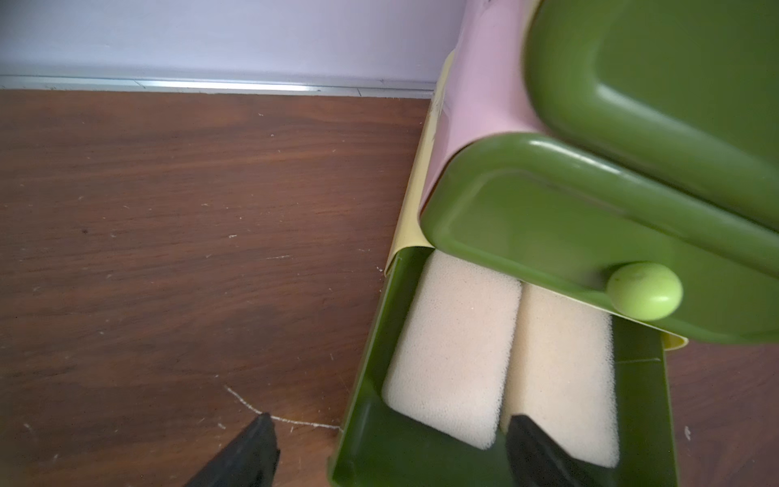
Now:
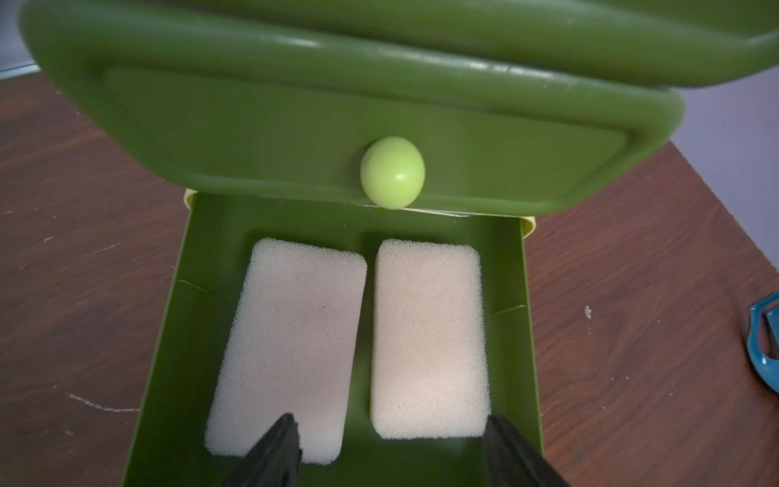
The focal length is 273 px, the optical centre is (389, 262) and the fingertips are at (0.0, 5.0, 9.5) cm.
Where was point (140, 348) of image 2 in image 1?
[293, 359]
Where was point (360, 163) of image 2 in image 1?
[616, 275]
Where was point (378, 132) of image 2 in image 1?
[644, 256]
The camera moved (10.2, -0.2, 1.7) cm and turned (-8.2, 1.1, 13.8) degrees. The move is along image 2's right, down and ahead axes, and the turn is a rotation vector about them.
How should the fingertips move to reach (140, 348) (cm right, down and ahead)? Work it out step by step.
Match in image 1: (293, 359)
Lens distortion: small
Without the rotation = (293, 359) rotated by (8.2, -1.1, -13.8) degrees = (312, 337)
Shift in x = 312 - 140 = 172 px
Pixels from centre = 312 - 389 = -77 px
Depth = (focal length * move right - pixels from centre * move ahead) / shift = (273 * 10.2 - (-77) * 1.7) / 172 = (2784.6 - (-130.9)) / 172 = 2915.5 / 172 = 17.0 cm
Right of the camera: about -15.5 cm
Down from the camera: about 4.9 cm
Offset = (right, down, depth) - fingertips = (-15.5, 4.9, 17.0) - (0.0, 5.0, 9.5) = (-15.5, -0.1, 7.5) cm
Between the fingers? no
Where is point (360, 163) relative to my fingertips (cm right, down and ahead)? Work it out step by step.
Match in image 1: (616, 275)
Lens distortion: small
Without the rotation = (616, 275) rotated by (8.2, -1.1, -13.8) degrees = (603, 182)
Shift in x = 603 - 360 = 243 px
Pixels from centre = 603 - 389 = 214 px
Depth = (focal length * move right - pixels from centre * move ahead) / shift = (273 * 10.2 - 214 * 1.7) / 243 = (2784.6 - 363.8) / 243 = 2420.8 / 243 = 10.0 cm
Right of the camera: about -1.0 cm
Down from the camera: about -3.4 cm
Offset = (right, down, depth) - fingertips = (-1.0, -3.4, 10.0) - (0.0, 5.0, 9.5) = (-1.0, -8.4, 0.5) cm
Between the fingers? no
